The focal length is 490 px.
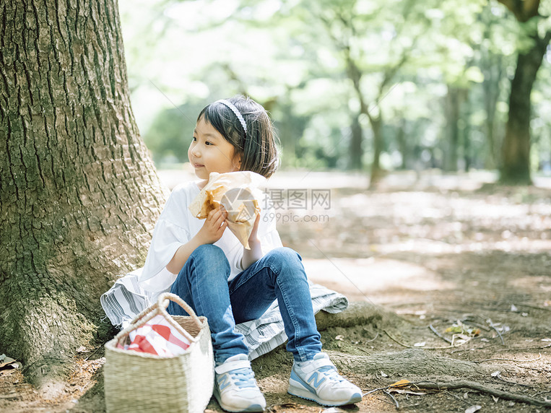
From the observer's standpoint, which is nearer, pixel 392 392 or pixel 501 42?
pixel 392 392

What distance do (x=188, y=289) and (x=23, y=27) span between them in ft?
4.94

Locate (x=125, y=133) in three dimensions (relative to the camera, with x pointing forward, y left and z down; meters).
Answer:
(2.72, 0.83, -0.40)

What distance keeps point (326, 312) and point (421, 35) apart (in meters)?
10.9

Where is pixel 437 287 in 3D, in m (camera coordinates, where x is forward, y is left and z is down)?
(4.29, -1.41, 0.71)

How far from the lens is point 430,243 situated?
6.50 metres

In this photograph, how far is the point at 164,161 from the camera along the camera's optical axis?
32505 mm

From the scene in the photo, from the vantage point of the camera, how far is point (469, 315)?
11.1ft

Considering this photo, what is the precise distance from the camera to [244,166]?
2340 millimetres

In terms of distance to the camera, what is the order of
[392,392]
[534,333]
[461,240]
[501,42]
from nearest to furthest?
[392,392]
[534,333]
[461,240]
[501,42]

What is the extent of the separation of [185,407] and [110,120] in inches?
63.2

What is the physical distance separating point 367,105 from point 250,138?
12300mm

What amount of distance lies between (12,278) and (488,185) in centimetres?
1256

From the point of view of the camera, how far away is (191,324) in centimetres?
202

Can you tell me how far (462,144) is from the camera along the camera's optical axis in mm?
28648

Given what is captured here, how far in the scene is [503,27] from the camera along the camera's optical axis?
10481 mm

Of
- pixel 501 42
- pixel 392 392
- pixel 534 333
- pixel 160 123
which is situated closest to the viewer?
pixel 392 392

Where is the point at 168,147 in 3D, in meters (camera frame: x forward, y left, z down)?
(31.16, 6.79, -3.74)

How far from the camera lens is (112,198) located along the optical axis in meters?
2.61

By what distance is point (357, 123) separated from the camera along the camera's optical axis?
20419 millimetres

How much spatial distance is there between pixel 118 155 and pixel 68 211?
0.40 m

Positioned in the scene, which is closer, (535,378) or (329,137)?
(535,378)

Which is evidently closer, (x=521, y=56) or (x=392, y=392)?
(x=392, y=392)
